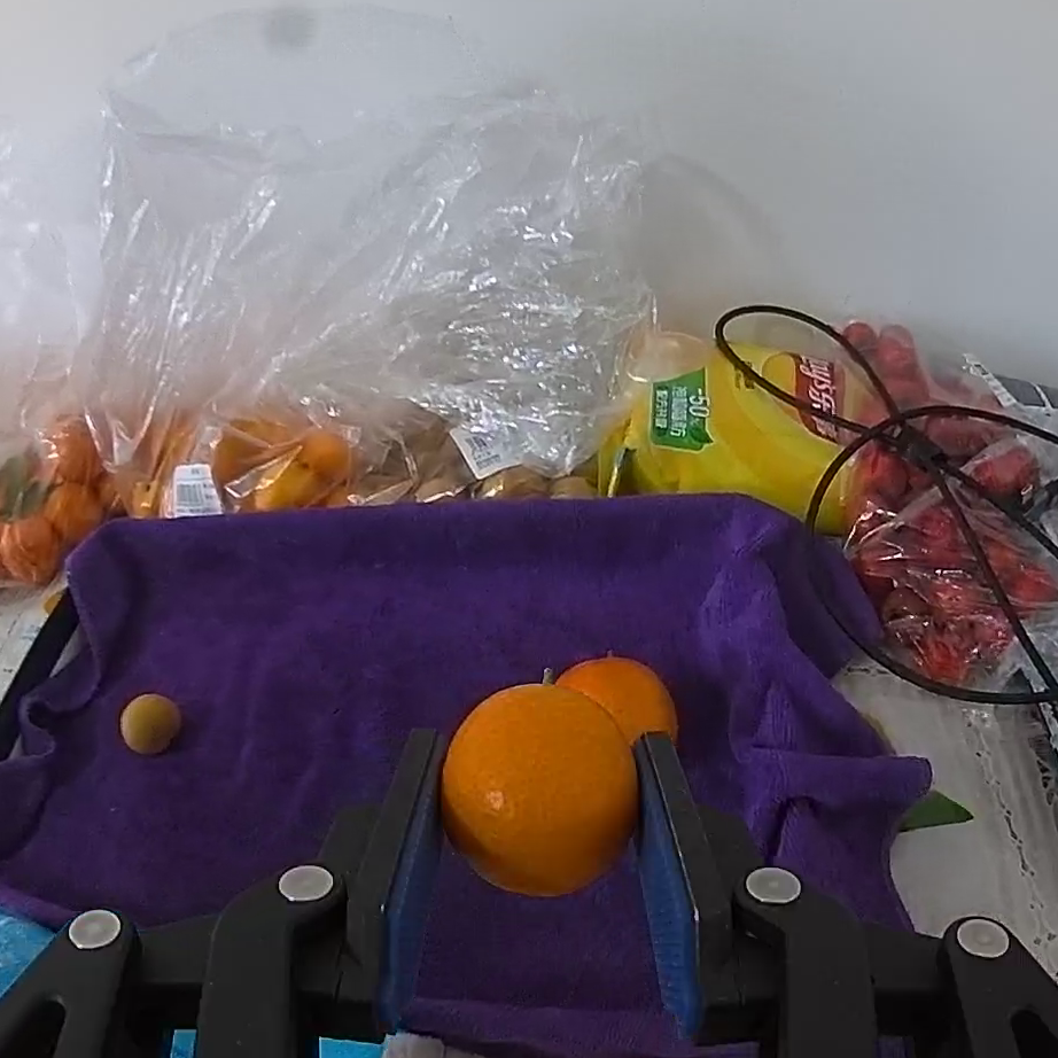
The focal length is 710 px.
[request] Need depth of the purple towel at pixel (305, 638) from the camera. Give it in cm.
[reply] Maybe 30.3 cm.
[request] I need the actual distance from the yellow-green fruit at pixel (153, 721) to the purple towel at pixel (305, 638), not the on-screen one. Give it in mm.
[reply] Around 79 mm.
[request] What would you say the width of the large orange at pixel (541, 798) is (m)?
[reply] My estimate is 0.028 m.
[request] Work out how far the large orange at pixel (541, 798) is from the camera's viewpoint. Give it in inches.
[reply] Depth: 3.7 in.
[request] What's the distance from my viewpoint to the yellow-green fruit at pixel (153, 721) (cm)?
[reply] Looks like 25.4 cm.
